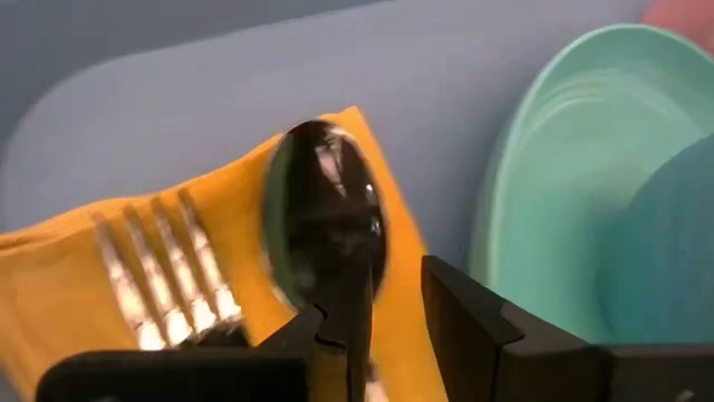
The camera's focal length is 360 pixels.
Q1. How far are you from the orange napkin at [56, 302]? Measure from the fingertips. Report lengths in inches. Number only.
A1. 3

Q2. closer to the fingers: the fork at [167, 274] or the spoon at [324, 228]
A2. spoon

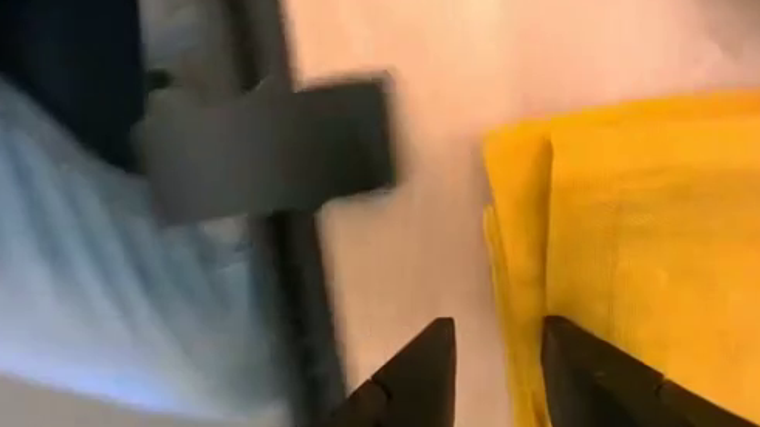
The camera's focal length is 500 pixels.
Q3. How far are you from the black frame rail at [285, 201]? Measure from the fingertips. Report lengths in inches. Number only.
A3. 2

